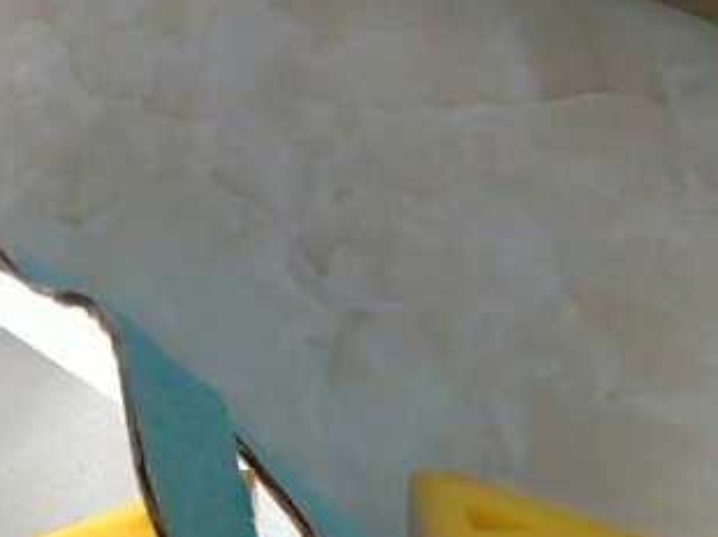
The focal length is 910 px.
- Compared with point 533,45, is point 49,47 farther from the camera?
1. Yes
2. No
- 1
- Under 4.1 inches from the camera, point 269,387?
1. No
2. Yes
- 1
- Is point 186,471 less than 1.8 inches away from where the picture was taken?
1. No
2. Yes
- 1
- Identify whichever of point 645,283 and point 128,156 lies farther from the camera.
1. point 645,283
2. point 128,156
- 2
